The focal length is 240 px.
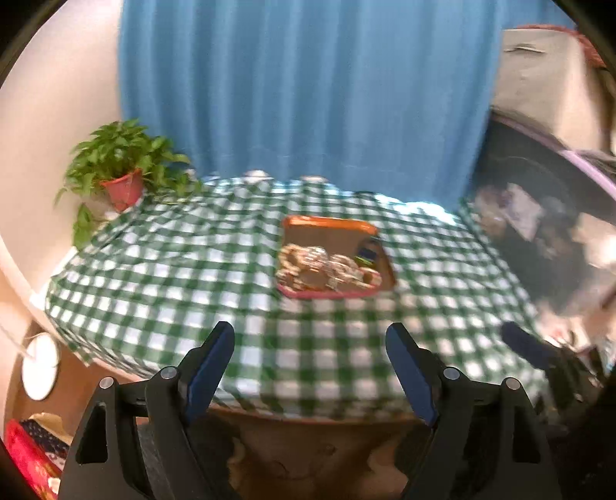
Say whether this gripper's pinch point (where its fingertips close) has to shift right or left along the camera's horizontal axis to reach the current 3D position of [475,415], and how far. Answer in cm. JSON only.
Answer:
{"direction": "right", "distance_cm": 7.2}

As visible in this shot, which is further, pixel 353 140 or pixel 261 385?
pixel 353 140

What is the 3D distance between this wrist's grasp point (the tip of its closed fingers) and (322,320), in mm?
291

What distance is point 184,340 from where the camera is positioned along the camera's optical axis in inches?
13.76

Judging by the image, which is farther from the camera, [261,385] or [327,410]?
[327,410]

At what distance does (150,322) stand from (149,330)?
18 mm

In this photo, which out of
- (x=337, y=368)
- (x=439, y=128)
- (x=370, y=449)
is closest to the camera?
(x=337, y=368)

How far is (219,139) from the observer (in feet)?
2.09

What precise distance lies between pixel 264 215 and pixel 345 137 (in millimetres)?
335

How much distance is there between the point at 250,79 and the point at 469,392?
2.630 feet

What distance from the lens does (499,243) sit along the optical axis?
1.885 feet

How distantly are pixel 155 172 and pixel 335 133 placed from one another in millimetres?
548

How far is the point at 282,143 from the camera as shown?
0.67 m

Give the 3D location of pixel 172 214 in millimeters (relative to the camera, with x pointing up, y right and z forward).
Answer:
(132, -392, 591)

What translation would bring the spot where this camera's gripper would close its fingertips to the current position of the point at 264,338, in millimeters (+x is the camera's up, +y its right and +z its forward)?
(-96, -74, 245)

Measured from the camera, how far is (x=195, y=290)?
1.403 ft

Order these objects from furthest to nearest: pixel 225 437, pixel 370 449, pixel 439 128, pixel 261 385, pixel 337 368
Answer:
1. pixel 370 449
2. pixel 439 128
3. pixel 225 437
4. pixel 337 368
5. pixel 261 385

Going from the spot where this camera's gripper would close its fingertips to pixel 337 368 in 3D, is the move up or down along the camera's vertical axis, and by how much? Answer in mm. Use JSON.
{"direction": "down", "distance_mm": 138}

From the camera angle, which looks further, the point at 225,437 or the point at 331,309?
the point at 225,437

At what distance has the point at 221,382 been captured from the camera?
31.1 centimetres

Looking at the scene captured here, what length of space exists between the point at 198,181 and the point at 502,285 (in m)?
0.99

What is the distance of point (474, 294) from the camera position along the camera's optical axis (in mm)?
482

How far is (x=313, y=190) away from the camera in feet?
2.48

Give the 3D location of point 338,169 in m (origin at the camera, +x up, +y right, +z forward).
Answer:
(0.291, 0.095, 0.716)

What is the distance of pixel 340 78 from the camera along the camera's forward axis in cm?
53.0

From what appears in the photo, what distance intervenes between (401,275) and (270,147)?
1.815 feet

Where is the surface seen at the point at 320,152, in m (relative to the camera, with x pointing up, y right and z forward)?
(0.356, 0.038, 0.730)
